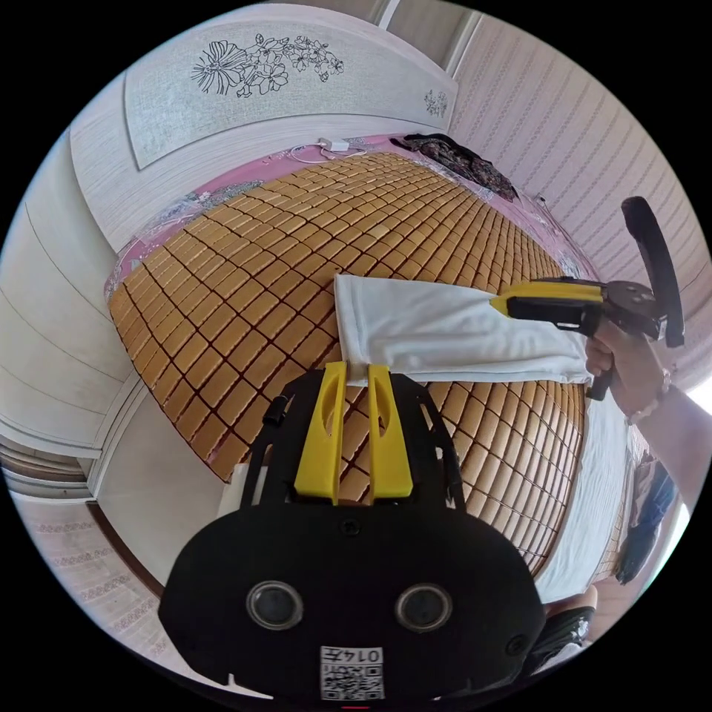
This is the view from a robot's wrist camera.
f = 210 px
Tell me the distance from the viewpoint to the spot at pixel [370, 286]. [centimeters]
21.0 centimeters
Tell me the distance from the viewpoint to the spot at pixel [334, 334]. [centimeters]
20.2 centimeters
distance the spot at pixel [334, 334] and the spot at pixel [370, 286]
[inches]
2.5 inches
